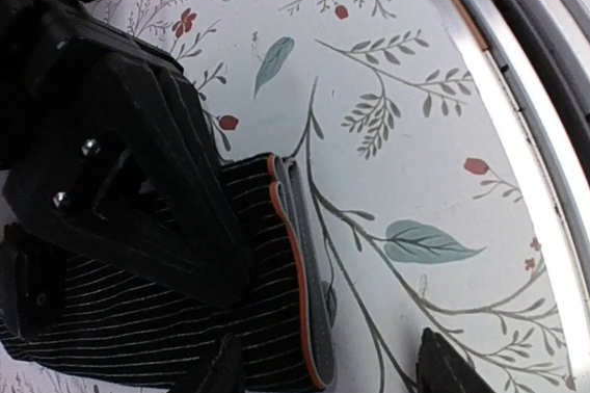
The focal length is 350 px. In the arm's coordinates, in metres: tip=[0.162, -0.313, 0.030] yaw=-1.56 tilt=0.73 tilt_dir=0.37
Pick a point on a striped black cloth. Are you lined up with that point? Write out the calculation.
Striped black cloth: at (128, 331)
Going straight down, the gripper lands at: (352, 331)
Error right in the image ~ -0.107 m
Error up in the image ~ -0.014 m
Image right, in the arm's axes = (cos(yaw), sin(yaw)) = (cos(-1.56), sin(-1.56)) = (0.011, -1.000)
Image up, in the arm's axes = (-sin(yaw), cos(yaw)) = (1.000, 0.011)
Move = error right * image right + error up * image up = -0.107 * (0.011, -1.000) + (-0.014) * (1.000, 0.011) = (-0.015, 0.107) m
Goal = tip + move = (0.162, -0.313) + (-0.015, 0.107) = (0.147, -0.206) m
Length of the move = sqrt((-0.015)**2 + 0.107**2) = 0.108 m
Lined up (within 0.02 m)? 0.108 >= 0.02, so no
